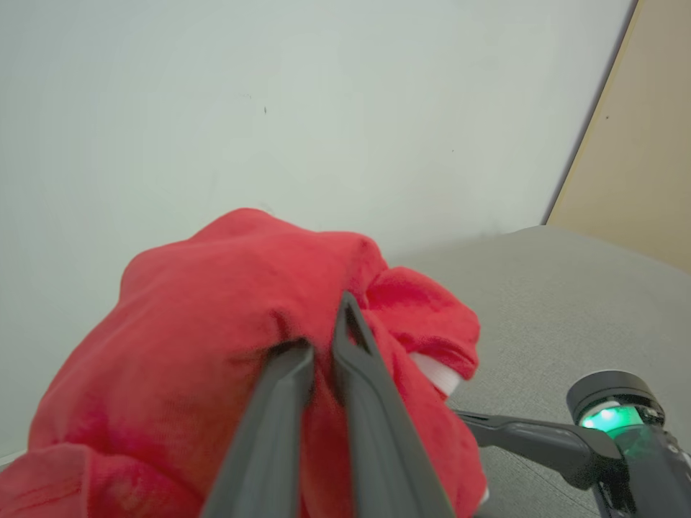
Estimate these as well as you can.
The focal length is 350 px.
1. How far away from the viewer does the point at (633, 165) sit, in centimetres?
122.8 cm
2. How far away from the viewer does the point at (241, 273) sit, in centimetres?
9.1 cm
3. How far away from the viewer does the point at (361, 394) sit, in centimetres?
7.1 cm
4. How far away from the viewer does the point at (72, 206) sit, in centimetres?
41.6 cm
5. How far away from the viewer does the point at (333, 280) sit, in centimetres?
9.8 cm
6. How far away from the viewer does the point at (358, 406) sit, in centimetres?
6.9 cm
